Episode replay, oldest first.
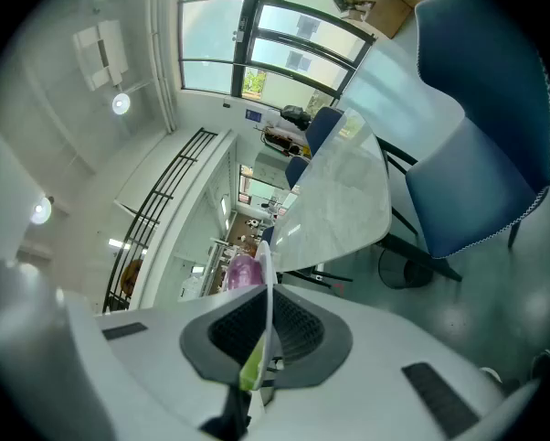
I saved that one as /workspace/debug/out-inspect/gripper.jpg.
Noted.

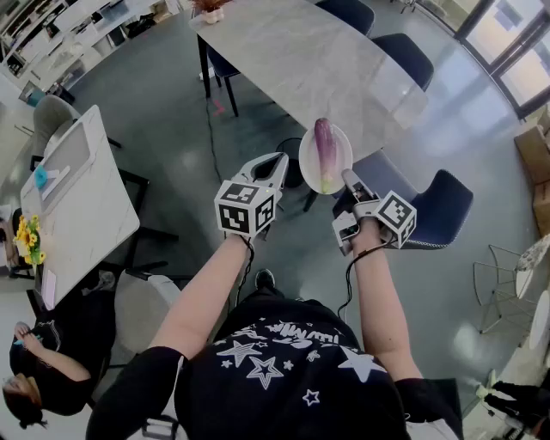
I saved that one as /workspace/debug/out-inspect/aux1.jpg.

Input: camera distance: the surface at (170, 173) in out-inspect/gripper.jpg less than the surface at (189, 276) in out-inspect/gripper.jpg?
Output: yes
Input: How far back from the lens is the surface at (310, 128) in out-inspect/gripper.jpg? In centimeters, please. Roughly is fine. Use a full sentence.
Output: The distance between the lens and the surface at (310, 128) in out-inspect/gripper.jpg is 76 centimetres.
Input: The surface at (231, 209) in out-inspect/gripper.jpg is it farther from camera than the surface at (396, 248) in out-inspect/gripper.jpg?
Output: yes
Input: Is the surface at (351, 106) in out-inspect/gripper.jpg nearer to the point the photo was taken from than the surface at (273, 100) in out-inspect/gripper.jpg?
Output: yes
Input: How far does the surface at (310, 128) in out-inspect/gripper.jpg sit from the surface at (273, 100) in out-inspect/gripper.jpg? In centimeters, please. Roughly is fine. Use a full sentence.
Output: The surface at (273, 100) in out-inspect/gripper.jpg and the surface at (310, 128) in out-inspect/gripper.jpg are 319 centimetres apart.
